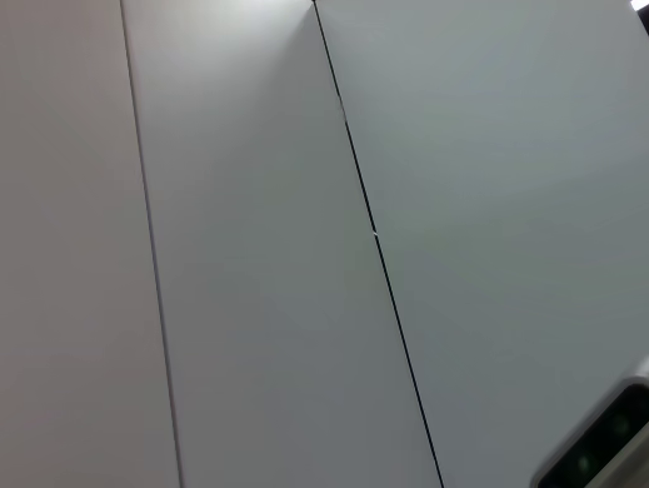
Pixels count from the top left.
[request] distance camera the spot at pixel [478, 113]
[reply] 1.038 m.
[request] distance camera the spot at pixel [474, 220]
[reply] 1.000 m.
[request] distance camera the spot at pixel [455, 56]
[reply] 1.080 m.
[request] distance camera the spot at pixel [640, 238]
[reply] 0.878 m.
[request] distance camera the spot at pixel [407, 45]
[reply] 1.135 m.
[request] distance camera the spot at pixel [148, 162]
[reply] 0.694 m.
